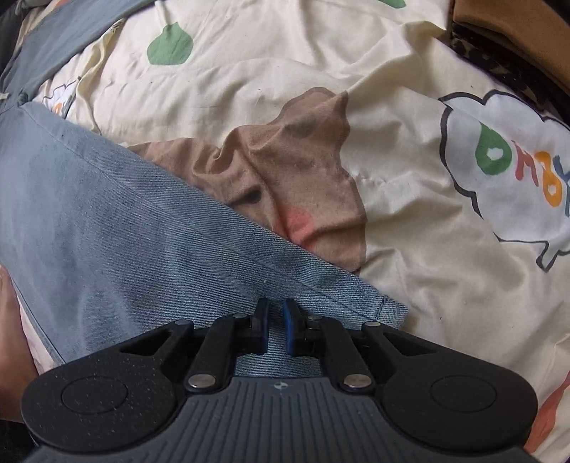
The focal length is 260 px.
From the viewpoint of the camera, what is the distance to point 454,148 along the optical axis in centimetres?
12.8

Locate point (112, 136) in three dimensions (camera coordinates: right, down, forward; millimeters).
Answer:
(-158, -98, 194)

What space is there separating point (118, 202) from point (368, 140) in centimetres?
18.3

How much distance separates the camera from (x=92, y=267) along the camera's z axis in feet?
0.61

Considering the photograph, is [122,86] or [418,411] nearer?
[418,411]

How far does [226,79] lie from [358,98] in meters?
0.10

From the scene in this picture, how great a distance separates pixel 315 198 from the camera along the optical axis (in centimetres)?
14.9

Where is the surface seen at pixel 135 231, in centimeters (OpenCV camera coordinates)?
(-10.9, -0.8, 17.5)

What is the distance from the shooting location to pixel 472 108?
0.14 metres

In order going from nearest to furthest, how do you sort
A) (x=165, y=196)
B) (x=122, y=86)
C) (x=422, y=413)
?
(x=422, y=413)
(x=165, y=196)
(x=122, y=86)

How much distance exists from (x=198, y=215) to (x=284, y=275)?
0.07m

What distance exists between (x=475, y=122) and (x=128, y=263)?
0.27 meters

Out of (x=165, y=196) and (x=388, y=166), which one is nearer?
(x=388, y=166)

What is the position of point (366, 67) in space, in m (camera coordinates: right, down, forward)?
(0.054, -0.112, 0.136)

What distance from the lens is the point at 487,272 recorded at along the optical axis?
0.13m

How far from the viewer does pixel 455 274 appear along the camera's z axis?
0.14 metres

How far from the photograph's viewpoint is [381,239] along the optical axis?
149 millimetres

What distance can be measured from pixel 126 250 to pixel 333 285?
15.2 cm

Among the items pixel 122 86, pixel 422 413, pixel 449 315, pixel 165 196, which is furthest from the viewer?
pixel 122 86

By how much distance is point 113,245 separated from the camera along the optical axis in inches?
7.10

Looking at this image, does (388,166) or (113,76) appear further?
(113,76)

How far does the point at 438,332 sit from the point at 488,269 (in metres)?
0.05

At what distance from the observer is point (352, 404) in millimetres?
49
